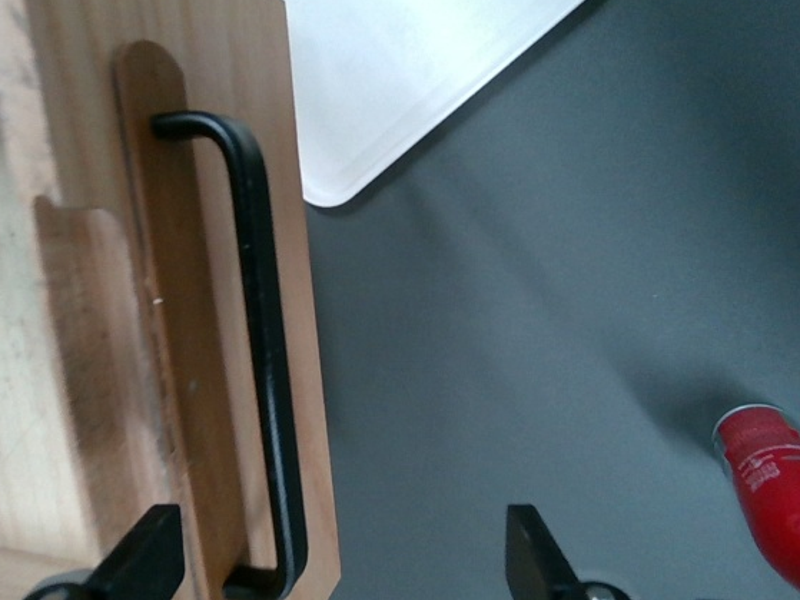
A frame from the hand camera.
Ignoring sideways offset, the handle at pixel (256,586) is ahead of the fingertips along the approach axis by 4cm.
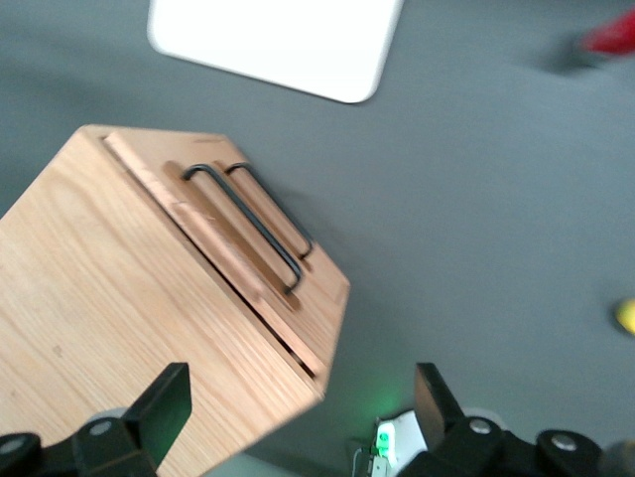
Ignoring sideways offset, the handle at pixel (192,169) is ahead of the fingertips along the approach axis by 27cm.
